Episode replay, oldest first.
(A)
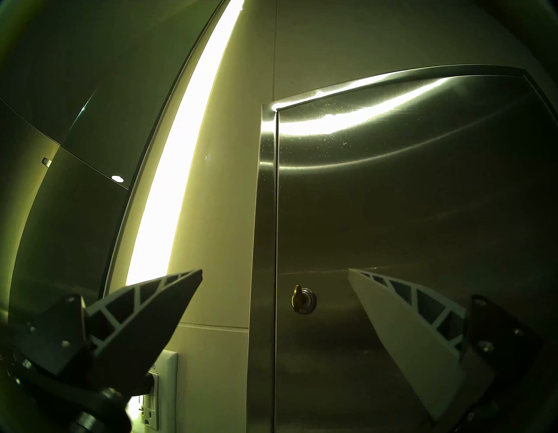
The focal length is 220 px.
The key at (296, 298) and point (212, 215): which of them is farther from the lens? point (212, 215)
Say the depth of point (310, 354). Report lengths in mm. 165
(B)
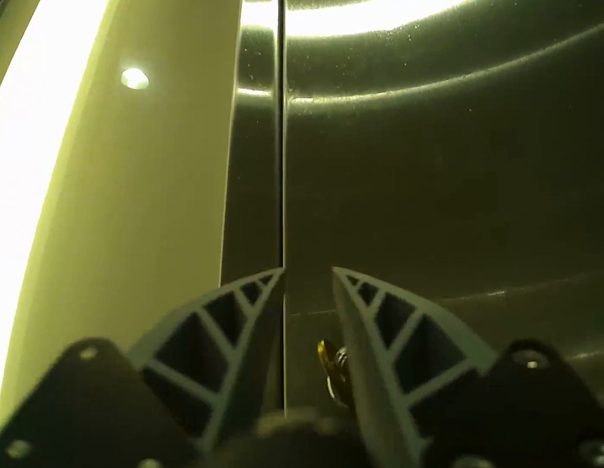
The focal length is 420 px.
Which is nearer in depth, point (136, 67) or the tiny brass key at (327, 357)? tiny brass key at (327, 357)
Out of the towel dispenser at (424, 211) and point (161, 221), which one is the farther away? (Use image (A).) point (161, 221)
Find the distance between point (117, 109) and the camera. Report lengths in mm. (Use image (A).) 899
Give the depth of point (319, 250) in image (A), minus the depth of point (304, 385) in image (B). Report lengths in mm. 55
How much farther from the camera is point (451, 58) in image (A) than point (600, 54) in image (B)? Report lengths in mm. 112
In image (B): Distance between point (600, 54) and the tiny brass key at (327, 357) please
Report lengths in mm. 143
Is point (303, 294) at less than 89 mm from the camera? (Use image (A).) no
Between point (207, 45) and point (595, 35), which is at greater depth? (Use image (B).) point (207, 45)
